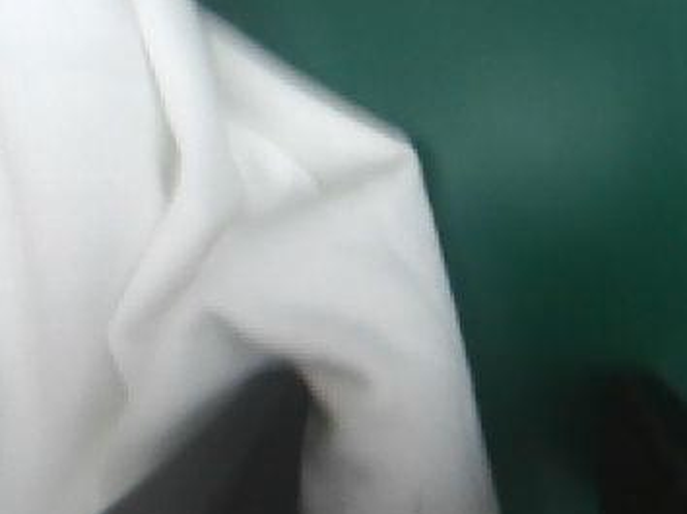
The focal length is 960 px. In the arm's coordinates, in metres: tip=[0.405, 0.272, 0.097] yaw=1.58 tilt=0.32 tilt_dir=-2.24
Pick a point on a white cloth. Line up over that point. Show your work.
White cloth: at (98, 212)
Spot straight below the gripper: (459, 436)
Offset right in the image: about -0.043 m
Offset up in the image: about 0.028 m
Image right, in the arm's axes = (cos(yaw), sin(yaw)) = (cos(1.58), sin(1.58)) = (-0.009, 1.000)
Image up, in the arm's axes = (-sin(yaw), cos(yaw)) = (-1.000, -0.009)
Move = offset right * image right + offset up * image up = -0.043 * (-0.009, 1.000) + 0.028 * (-1.000, -0.009) = (-0.028, -0.043) m
New position = tip + move = (0.405, 0.272) + (-0.028, -0.043) = (0.377, 0.229) m
Distance to move = sqrt((-0.028)^2 + (-0.043)^2) = 0.051 m
Lined up before moving (within 0.02 m)? 0.051 >= 0.02, so no
